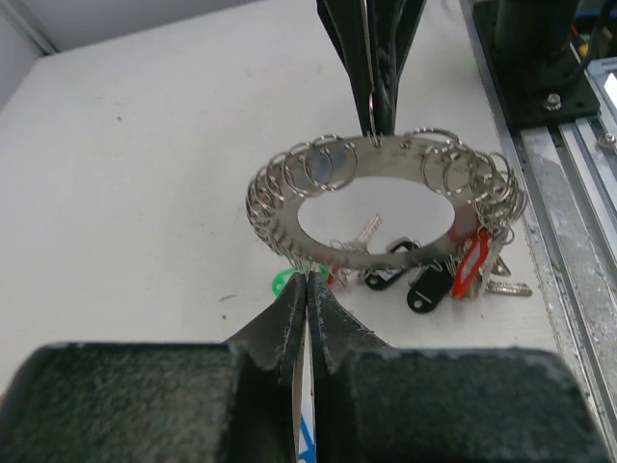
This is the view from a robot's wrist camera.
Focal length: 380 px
Between the spot at pixel (216,276) and the spot at pixel (267,126), the object deeper in the scene is the spot at pixel (267,126).
From the viewpoint of this photo, the spot at pixel (308,207) is 33.8cm away.
Measured in 3D, the distance from the spot at pixel (267,126) to the spot at pixel (308,207) is 12.7cm.
Seen from the camera, the spot at pixel (344,284) lies at a depth of 29.0cm.
Seen from the camera, the spot at pixel (445,294) lies at a depth of 26.5cm.
The distance between the lens and the spot at pixel (576,308) is 24.4cm.
The z-distance from the camera to the spot at pixel (535,60) is 34.3cm.
